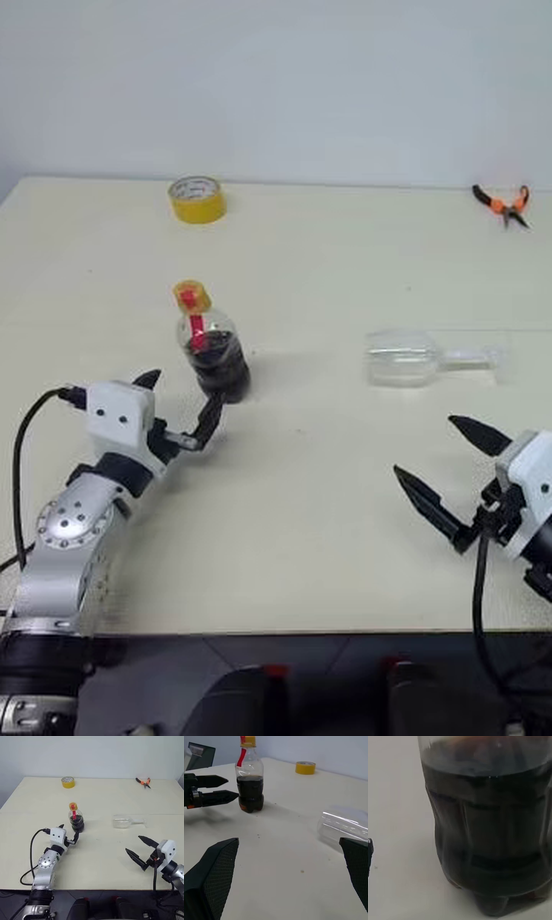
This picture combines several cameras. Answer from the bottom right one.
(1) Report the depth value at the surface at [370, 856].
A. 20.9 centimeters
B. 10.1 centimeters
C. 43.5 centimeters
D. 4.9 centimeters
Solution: B. 10.1 centimeters
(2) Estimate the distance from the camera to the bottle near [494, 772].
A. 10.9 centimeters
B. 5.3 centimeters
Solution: A. 10.9 centimeters
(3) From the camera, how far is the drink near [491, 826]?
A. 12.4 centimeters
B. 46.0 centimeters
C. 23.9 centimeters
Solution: A. 12.4 centimeters
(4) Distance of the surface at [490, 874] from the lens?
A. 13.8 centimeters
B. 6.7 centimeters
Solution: A. 13.8 centimeters
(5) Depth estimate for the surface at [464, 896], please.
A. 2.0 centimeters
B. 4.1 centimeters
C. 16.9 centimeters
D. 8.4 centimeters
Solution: C. 16.9 centimeters
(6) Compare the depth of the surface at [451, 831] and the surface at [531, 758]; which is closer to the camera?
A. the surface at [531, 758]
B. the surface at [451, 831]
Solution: A. the surface at [531, 758]
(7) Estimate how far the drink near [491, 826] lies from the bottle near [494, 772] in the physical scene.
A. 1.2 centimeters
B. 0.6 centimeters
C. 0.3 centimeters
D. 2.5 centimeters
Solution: D. 2.5 centimeters
